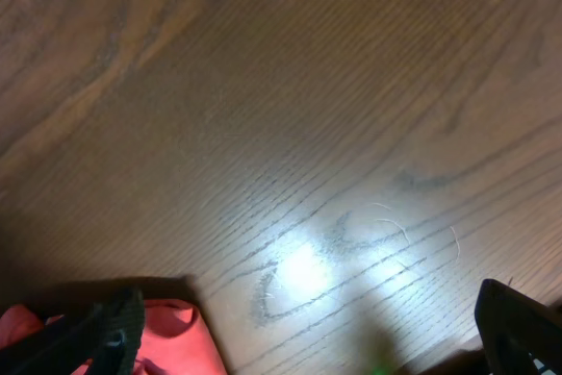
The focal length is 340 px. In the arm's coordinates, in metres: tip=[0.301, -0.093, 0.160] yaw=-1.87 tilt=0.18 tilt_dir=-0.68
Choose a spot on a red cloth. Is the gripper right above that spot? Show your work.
Red cloth: at (177, 350)
Spot straight below the gripper: (293, 173)
Error right in the picture ≈ -0.094 m
Error up in the picture ≈ -0.142 m
Picture right, in the arm's axes = (cos(yaw), sin(yaw)) = (cos(-1.87), sin(-1.87)) = (-0.295, -0.956)
Picture up, in the arm's axes = (-sin(yaw), cos(yaw)) = (0.956, -0.295)
Move = error right * picture right + error up * picture up = -0.094 * (-0.295, -0.956) + (-0.142) * (0.956, -0.295) = (-0.108, 0.132) m
New position = tip + move = (0.301, -0.093) + (-0.108, 0.132) = (0.193, 0.039) m
Distance to move = sqrt((-0.108)^2 + 0.132^2) = 0.171 m
Lined up (within 0.02 m)? 0.171 >= 0.02, so no
